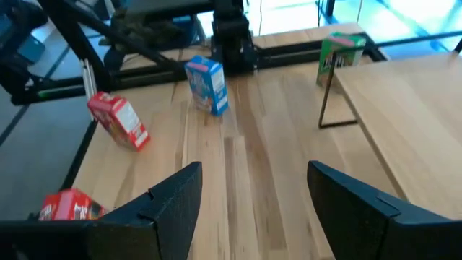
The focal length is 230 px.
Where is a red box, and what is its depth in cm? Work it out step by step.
Position in the image: (111, 108)
Opposite edges: (97, 93), (143, 146)
Apparent size = √((143 - 97)² + (146 - 93)²) = 70 px
Actual size ≈ 13.9 cm
Depth = focal length · actual size / apparent size = 230 · 13.9 / 70 = 45.7 cm
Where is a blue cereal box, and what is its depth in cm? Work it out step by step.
Position in the image: (204, 69)
Opposite edges: (201, 56), (215, 115)
Apparent size = √((215 - 201)² + (115 - 56)²) = 61 px
Actual size ≈ 13.3 cm
Depth = focal length · actual size / apparent size = 230 · 13.3 / 61 = 50.1 cm
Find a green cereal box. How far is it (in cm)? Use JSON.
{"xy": [339, 40], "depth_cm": 47.6}
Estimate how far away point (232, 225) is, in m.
0.386
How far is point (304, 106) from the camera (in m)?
0.540
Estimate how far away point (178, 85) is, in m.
0.646
